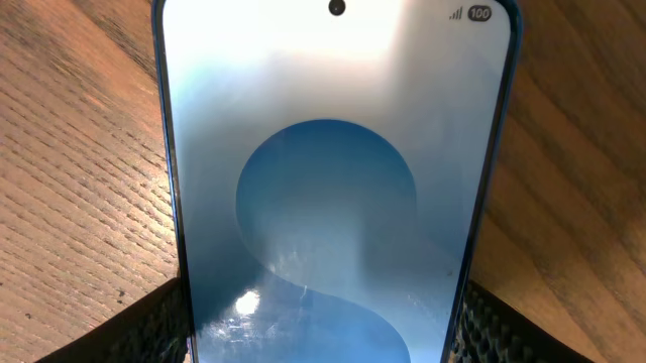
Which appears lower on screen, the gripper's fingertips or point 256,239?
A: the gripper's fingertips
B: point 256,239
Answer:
A: the gripper's fingertips
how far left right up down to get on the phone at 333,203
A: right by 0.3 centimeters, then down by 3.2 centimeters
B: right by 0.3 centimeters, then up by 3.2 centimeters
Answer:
B: right by 0.3 centimeters, then up by 3.2 centimeters
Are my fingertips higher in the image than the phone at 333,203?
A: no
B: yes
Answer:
A: no
